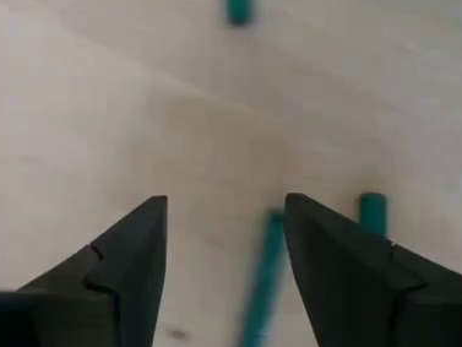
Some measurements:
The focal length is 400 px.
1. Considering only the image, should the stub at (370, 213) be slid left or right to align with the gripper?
left
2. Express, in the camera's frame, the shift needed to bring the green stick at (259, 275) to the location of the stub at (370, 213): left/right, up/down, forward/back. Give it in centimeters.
3.2 centimeters right, 2.1 centimeters up and 0.7 centimeters back
